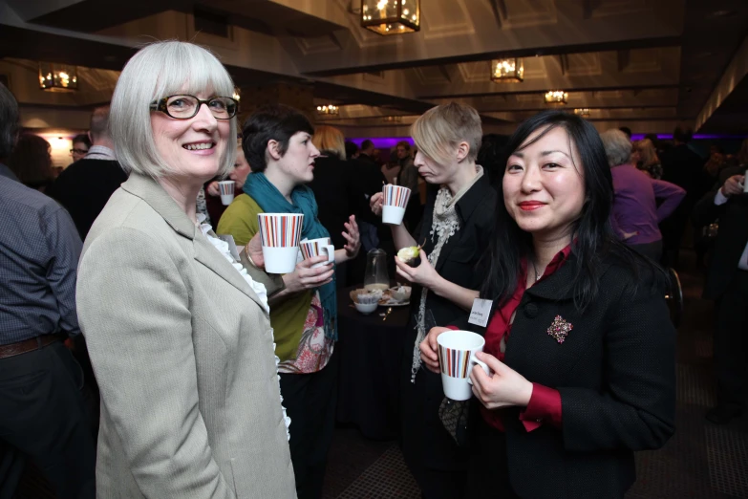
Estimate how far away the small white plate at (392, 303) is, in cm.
294.3
